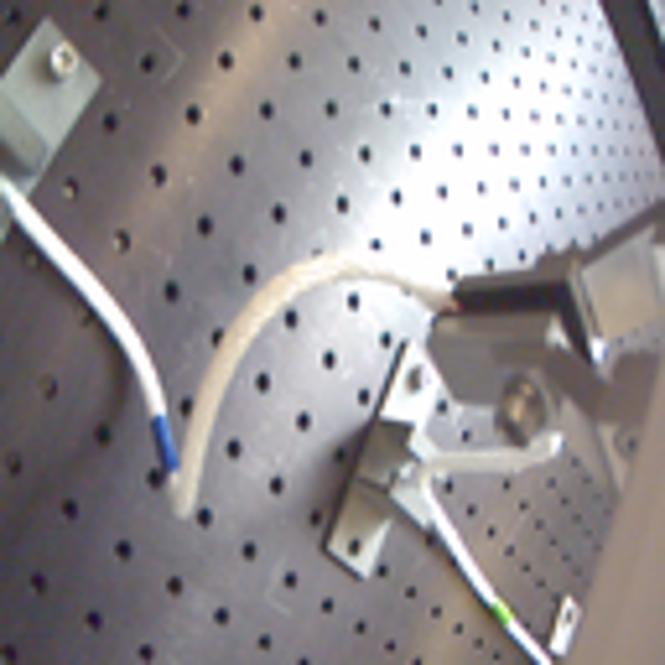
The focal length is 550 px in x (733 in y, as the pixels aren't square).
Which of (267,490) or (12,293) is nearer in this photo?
(12,293)

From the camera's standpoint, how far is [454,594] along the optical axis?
30.8 centimetres

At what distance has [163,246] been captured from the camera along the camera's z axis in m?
0.205

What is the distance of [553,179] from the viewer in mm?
369

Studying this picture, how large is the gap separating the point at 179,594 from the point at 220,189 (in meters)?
0.127

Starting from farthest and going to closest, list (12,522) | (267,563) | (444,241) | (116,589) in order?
(444,241) → (267,563) → (116,589) → (12,522)

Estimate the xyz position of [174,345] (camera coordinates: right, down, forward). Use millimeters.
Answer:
(-64, 3, 208)

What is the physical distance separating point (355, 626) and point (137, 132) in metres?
0.212

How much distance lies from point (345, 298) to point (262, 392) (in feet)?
0.168

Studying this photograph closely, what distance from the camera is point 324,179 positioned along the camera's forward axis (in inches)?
9.85

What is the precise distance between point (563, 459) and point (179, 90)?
0.324m

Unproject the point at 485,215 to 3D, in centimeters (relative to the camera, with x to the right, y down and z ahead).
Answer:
(9.0, -5.5, 32.1)

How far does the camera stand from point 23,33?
0.556 ft

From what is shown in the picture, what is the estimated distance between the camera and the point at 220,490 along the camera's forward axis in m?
0.220

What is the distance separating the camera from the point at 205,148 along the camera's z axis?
0.705 feet

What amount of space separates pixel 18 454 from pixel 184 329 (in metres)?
0.075

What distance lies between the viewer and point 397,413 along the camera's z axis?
274 mm

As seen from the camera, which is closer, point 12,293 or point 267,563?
point 12,293

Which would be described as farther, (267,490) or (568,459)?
(568,459)

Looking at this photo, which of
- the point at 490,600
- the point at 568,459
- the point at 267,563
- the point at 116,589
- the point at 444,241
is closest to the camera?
the point at 116,589

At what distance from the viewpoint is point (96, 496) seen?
0.189m

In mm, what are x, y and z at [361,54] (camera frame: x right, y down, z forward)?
(12, -108, 263)

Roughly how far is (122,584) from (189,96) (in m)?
0.150
